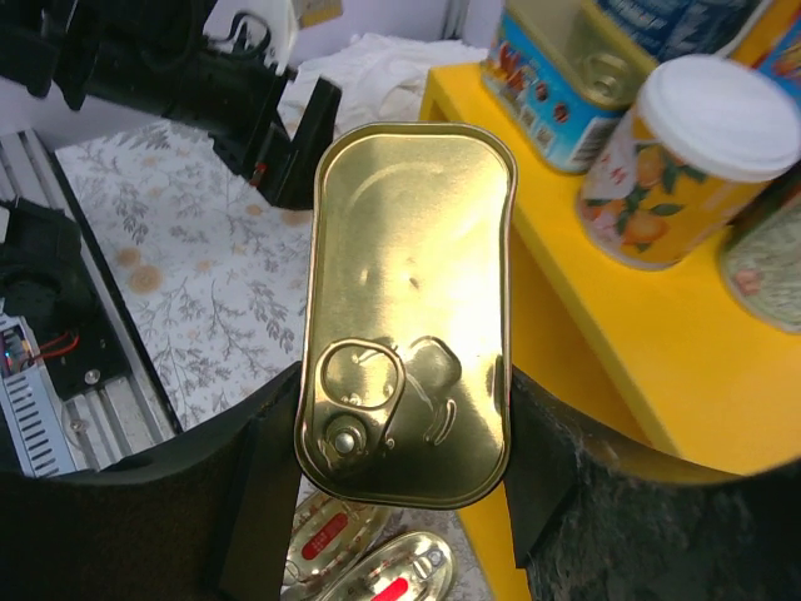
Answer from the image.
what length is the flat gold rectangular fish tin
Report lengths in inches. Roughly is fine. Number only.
4

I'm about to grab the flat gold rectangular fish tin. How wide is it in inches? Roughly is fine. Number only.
2

